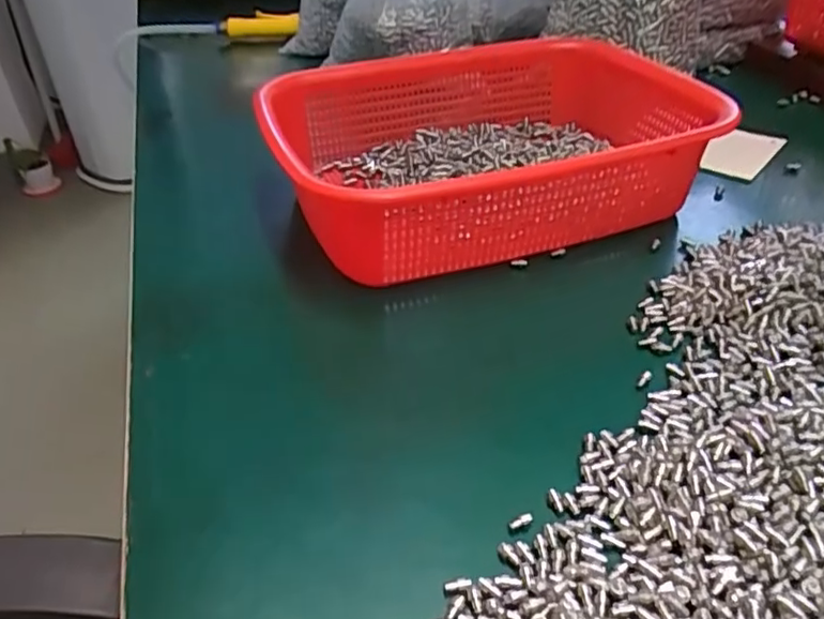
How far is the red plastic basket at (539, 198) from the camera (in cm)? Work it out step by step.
Opposite edges: (293, 189), (741, 110)
Actual span ≈ 31.8 cm
Span in pixels = √((741 - 293)² + (189 - 110)²) = 455 px
Focal length ≈ 660 px
Depth = focal length · actual span / span in pixels = 660 · 31.8 / 455 = 46.1 cm
